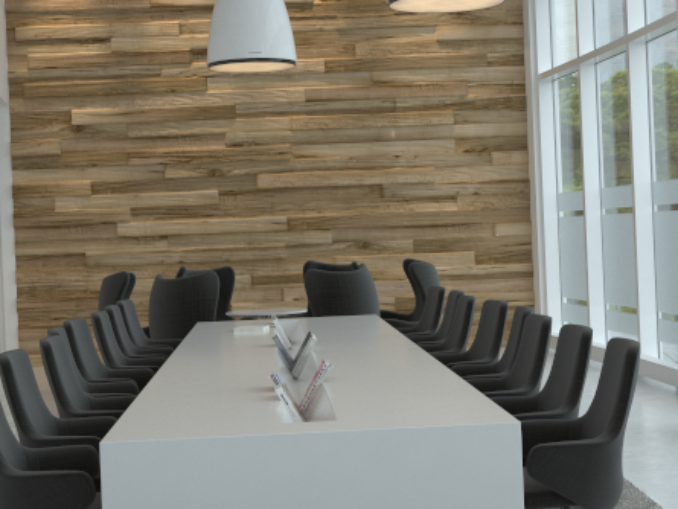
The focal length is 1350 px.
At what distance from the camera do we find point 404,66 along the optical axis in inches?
631

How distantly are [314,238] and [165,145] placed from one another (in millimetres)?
2088

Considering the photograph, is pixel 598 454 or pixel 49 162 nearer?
pixel 598 454

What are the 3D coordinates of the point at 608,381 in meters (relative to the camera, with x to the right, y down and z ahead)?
(1.09, 0.51, 5.46)

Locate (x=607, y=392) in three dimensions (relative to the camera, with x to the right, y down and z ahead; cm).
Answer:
(108, 55, 544)

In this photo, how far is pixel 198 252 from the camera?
16.0 metres

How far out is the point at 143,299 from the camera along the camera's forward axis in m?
16.1

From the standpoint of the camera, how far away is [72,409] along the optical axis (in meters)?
6.61

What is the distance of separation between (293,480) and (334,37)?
462 inches

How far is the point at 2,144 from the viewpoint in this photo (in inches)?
631

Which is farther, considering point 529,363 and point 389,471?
point 529,363

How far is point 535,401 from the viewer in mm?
6415

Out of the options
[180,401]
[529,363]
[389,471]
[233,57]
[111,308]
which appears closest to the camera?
[389,471]

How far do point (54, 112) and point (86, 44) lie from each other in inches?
34.6

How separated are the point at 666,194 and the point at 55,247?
7378mm

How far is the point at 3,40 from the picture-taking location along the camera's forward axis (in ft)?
51.7

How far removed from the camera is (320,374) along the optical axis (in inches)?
253

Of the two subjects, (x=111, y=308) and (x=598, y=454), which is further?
(x=111, y=308)

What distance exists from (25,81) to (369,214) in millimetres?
4369

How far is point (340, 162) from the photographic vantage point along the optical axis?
633 inches

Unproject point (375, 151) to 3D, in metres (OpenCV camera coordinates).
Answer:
(0.44, -1.23, 16.09)

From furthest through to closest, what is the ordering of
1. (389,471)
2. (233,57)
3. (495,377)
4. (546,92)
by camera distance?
(546,92), (233,57), (495,377), (389,471)

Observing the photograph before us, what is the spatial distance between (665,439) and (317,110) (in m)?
8.13
